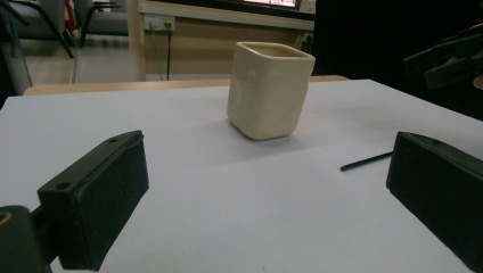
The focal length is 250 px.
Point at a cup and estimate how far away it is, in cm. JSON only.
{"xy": [268, 90], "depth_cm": 27.8}
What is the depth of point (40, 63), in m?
2.508
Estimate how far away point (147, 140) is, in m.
0.290
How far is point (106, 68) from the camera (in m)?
2.608
